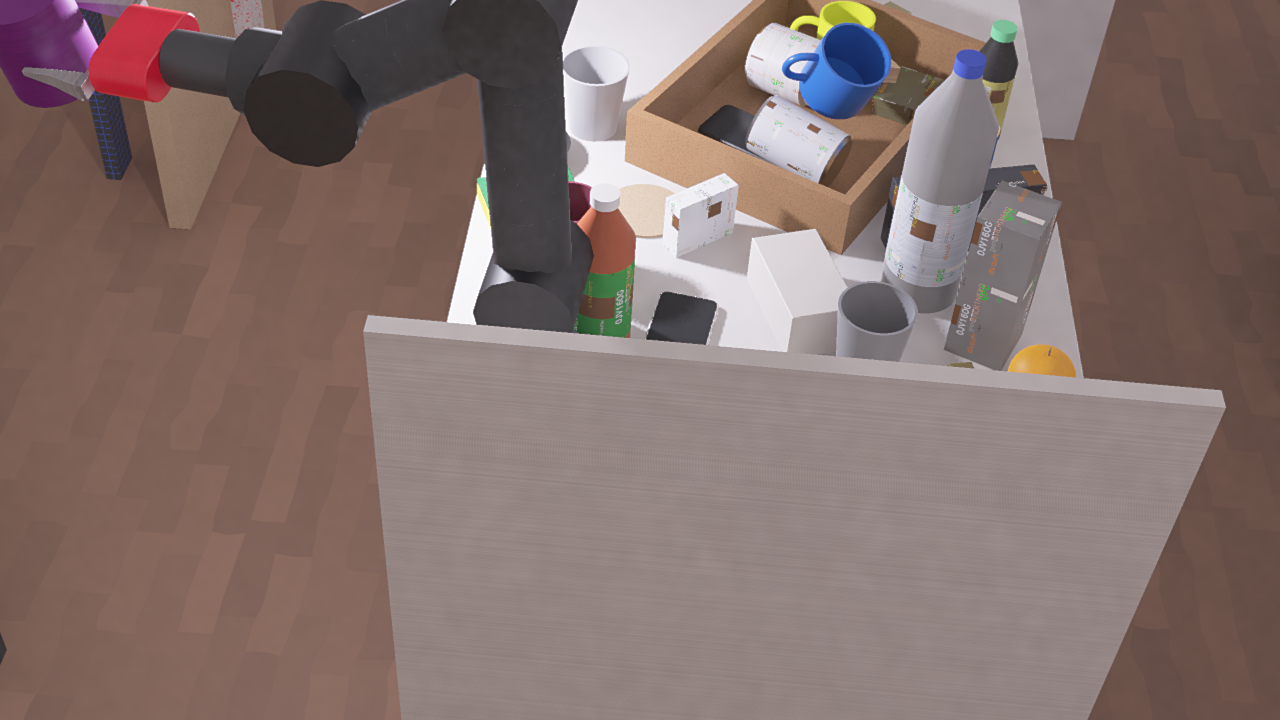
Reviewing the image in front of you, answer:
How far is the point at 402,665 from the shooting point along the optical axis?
167.3cm

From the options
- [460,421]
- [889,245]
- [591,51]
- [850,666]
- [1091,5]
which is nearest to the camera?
[460,421]

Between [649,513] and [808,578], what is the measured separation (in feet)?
0.564

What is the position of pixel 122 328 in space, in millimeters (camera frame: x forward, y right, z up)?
(2969, -956, 58)

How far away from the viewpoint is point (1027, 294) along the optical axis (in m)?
1.691

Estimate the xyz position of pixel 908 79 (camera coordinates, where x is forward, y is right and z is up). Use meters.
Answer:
(2.076, 0.347, 0.362)

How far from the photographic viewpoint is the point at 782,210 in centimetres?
187.6

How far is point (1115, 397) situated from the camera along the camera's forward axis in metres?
1.325

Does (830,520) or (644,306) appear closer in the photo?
(830,520)

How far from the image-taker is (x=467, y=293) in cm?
178.9

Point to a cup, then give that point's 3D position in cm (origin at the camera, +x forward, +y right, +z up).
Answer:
[594,91], at (193.0, -5.5, 32.3)

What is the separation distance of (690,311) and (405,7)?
0.544 meters

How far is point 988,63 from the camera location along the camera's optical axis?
77.00 inches

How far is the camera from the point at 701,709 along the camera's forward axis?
1.689m

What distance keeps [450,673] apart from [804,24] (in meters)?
1.026

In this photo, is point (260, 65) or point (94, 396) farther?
point (94, 396)

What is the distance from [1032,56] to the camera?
338.7 cm

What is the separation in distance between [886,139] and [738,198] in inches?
9.67
